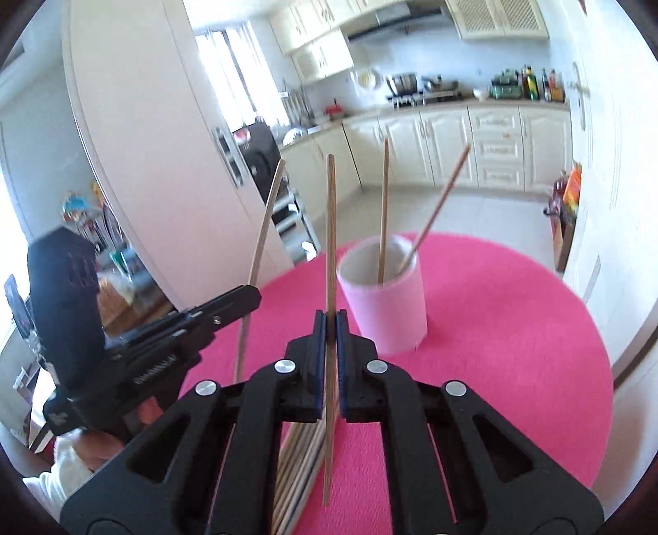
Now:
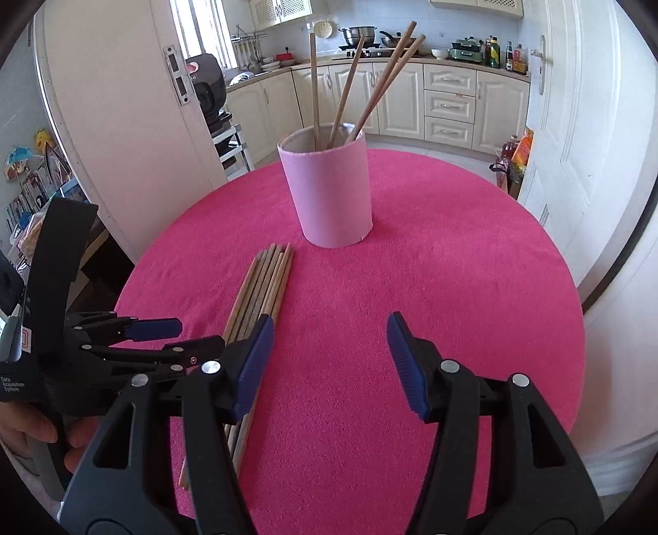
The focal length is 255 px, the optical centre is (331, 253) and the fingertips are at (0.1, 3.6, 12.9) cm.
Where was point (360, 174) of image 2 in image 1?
[411, 296]
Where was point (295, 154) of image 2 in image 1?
[357, 291]
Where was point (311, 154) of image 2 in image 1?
[373, 291]
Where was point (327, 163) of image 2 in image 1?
[386, 297]
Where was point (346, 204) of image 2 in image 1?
[401, 322]
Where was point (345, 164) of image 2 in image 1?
[402, 296]
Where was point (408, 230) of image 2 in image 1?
[458, 333]
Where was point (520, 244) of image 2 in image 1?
[563, 341]
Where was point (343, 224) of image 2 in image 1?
[400, 340]
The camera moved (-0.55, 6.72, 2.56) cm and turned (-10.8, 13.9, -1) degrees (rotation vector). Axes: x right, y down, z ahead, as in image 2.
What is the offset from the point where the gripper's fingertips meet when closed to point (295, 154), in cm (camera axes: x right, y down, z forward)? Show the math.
Match in image 1: (357, 291)
Lens distortion: small
Corrected for the turn = (357, 291) rotated by (10.8, -13.9, 1) degrees = (294, 242)
Shift in y = 242 - 154 = 88 px
Pixels from centre = 242 - 253 = -11 px
Depth = (focal length * move down - pixels from centre * move ahead) / shift = (255 * 6.72 - (-11) * 2.56) / 88 = (1713.6 - (-28.16)) / 88 = 1741.76 / 88 = 19.8 cm
Right of the camera ≈ -3.0 cm
Down from the camera ≈ -8.2 cm
Offset = (right, down, depth) - fingertips = (-3.0, -8.2, 19.8) - (0.1, 3.6, 12.9) = (-3.1, -11.8, 6.9) cm
Between the fingers? no
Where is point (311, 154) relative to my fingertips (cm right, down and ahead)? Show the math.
Match in image 1: (373, 291)
Lens distortion: small
Corrected for the turn = (373, 291) rotated by (10.8, -13.9, 1) degrees = (310, 242)
Shift in y = 242 - 154 = 88 px
Pixels from centre = 242 - 253 = -11 px
Depth = (focal length * move down - pixels from centre * move ahead) / shift = (255 * 6.72 - (-11) * 2.56) / 88 = (1713.6 - (-28.16)) / 88 = 1741.76 / 88 = 19.8 cm
Right of the camera ≈ -1.6 cm
Down from the camera ≈ -8.2 cm
Offset = (right, down, depth) - fingertips = (-1.6, -8.2, 19.8) - (0.1, 3.6, 12.9) = (-1.7, -11.8, 6.9) cm
Between the fingers? no
